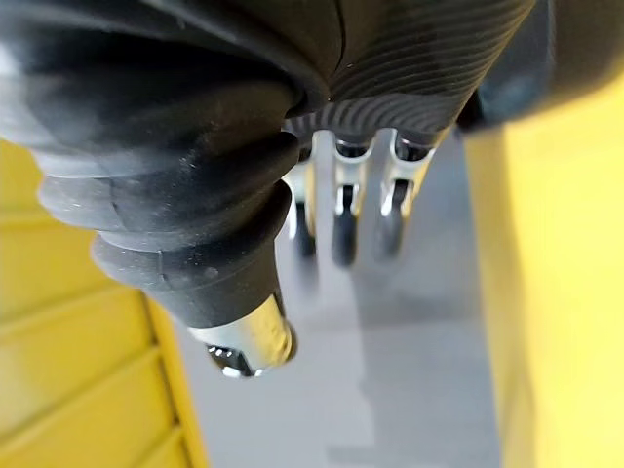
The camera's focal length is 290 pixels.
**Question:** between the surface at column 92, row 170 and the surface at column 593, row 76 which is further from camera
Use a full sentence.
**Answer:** Of the surface at column 92, row 170 and the surface at column 593, row 76, the one farther from the camera is the surface at column 593, row 76.

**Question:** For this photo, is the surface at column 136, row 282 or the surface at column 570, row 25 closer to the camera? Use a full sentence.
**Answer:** When the surface at column 136, row 282 and the surface at column 570, row 25 are compared by distance to the camera, the closer is the surface at column 136, row 282.

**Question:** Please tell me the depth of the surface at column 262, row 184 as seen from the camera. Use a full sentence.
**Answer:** The image puts the surface at column 262, row 184 at a depth of 2.7 in.

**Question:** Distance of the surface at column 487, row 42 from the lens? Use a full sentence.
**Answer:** The surface at column 487, row 42 appears at a camera distance of 2.7 in.

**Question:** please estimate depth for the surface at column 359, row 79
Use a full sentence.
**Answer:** In this image, the depth of the surface at column 359, row 79 is roughly 2.8 in.

